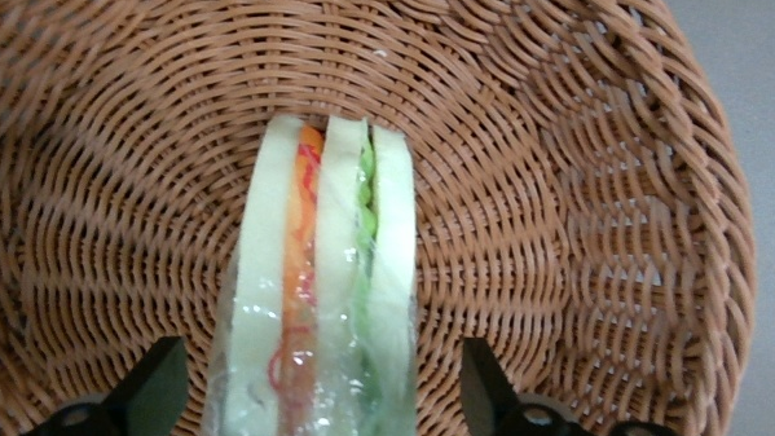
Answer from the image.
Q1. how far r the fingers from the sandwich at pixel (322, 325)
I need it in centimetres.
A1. 3.9

